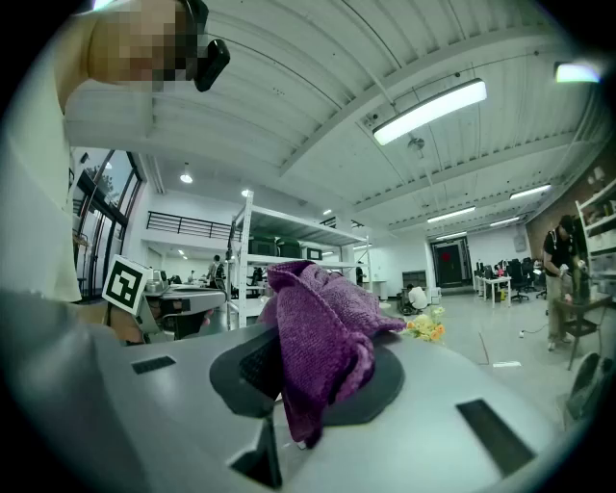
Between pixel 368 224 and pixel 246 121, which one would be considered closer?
pixel 246 121

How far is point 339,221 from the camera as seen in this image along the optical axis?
115.12 inches

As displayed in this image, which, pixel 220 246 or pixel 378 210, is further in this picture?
pixel 220 246

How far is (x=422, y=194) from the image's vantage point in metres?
2.608

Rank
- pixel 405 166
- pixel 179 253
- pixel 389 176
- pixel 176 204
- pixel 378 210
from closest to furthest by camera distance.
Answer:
pixel 405 166
pixel 389 176
pixel 378 210
pixel 176 204
pixel 179 253

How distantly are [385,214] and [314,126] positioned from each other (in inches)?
123.01

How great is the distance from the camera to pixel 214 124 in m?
1.198

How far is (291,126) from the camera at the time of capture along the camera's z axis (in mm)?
1385

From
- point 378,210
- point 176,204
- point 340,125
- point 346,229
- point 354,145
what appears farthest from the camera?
point 176,204

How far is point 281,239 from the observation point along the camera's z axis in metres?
1.498

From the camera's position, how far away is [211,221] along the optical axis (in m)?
5.875

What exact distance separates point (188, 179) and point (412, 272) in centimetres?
910.8

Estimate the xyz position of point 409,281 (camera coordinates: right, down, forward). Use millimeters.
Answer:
(3623, 1288, 4542)

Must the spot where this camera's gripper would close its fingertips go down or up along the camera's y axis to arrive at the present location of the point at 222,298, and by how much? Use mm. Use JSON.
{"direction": "down", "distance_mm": 38}

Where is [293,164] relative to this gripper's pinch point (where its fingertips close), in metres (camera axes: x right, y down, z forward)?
(-0.198, -1.124, 1.644)

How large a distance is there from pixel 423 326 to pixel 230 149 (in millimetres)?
2525

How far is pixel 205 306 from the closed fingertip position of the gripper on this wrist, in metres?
0.184

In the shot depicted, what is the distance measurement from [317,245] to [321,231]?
0.191 m

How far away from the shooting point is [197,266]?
6503mm

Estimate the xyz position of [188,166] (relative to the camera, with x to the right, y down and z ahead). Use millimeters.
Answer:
(-4093, -2711, 3719)

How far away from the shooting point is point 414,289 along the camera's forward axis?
11.789ft

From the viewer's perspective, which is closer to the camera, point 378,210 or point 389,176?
point 389,176

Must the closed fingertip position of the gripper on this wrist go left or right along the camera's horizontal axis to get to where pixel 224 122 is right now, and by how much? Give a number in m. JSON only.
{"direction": "left", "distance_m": 0.940}

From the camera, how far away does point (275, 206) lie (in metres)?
5.537

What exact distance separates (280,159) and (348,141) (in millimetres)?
966

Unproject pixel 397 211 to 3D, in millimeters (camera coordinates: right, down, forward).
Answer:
(2347, -919, 3468)

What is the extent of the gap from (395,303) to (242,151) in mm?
5984
